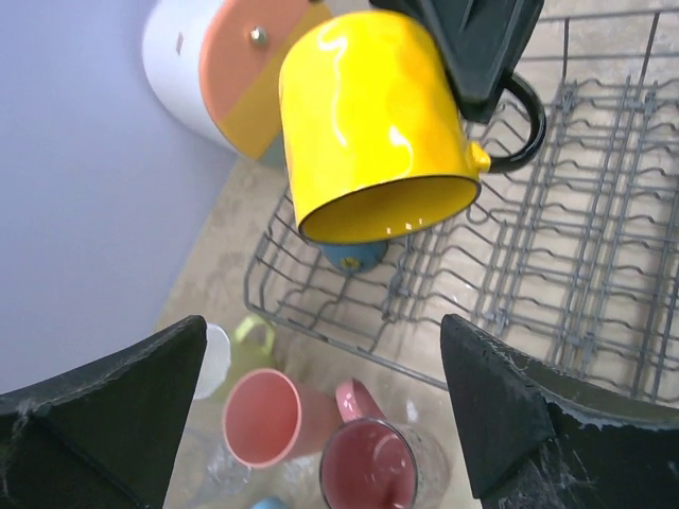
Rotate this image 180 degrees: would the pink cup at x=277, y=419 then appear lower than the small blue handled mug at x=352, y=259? No
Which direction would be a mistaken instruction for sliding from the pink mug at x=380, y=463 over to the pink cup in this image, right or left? Right
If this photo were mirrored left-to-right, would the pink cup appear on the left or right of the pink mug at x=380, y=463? Right
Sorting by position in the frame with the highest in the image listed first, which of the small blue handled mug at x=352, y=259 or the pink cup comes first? The small blue handled mug
